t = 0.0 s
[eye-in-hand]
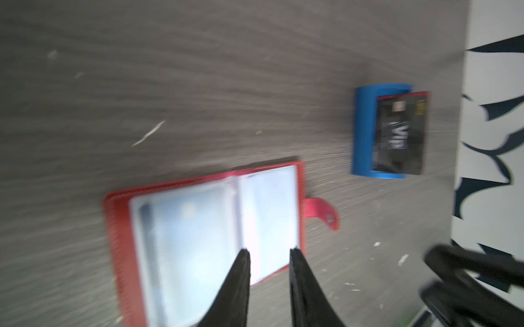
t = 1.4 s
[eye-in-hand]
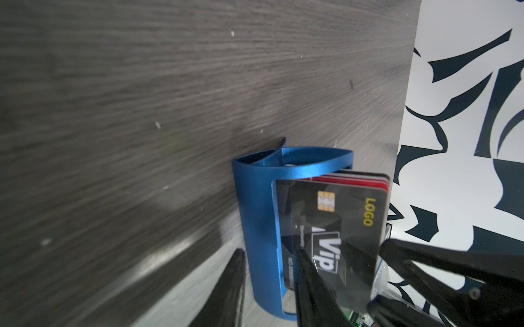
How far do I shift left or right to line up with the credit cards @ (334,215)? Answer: 3.4cm to the right.
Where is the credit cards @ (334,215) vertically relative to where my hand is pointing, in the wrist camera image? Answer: 2.5cm up.
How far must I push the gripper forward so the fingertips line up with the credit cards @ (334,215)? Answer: ~0.6cm.
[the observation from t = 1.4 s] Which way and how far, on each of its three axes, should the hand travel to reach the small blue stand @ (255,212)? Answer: 0.4cm to the left, 2.4cm up, 0.9cm forward.
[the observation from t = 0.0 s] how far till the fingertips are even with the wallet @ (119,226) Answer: ~2.2cm.
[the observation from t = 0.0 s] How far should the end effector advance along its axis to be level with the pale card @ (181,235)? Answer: ~3.2cm.
